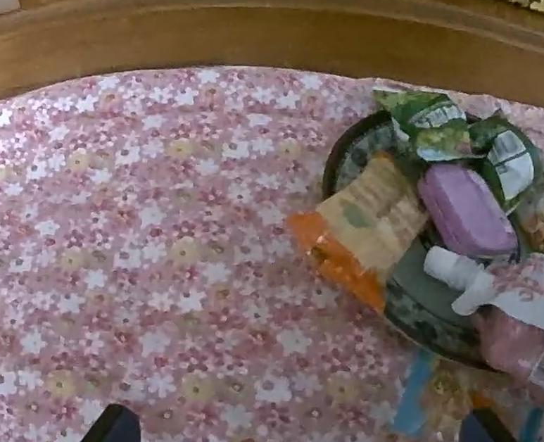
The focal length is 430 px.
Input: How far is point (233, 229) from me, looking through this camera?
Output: 21.5 cm
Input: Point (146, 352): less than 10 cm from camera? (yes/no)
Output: No
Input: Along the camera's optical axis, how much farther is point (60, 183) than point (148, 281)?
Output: 3.2 cm
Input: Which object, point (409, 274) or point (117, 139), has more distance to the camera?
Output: Point (117, 139)
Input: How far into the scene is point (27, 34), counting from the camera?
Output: 22.2 cm
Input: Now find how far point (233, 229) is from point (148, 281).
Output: 4.9 cm
